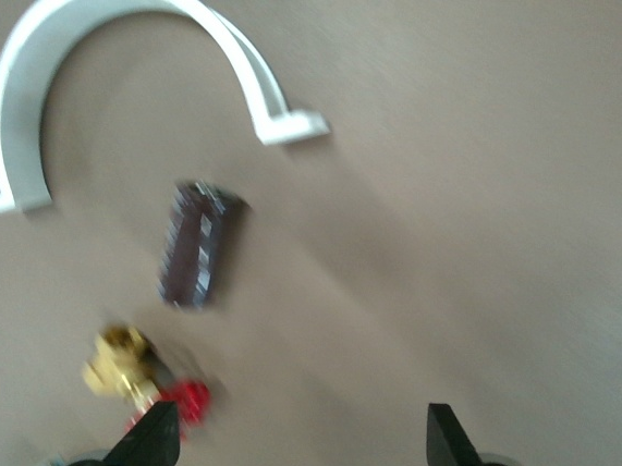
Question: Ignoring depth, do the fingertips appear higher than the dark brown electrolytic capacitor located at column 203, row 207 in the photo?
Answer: No.

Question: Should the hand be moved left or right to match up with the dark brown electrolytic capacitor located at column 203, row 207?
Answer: Left, as far as I can tell.

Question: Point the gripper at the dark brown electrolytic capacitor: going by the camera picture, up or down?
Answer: Up, in its own frame.

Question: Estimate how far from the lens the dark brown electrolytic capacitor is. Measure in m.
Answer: Close to 0.211 m.

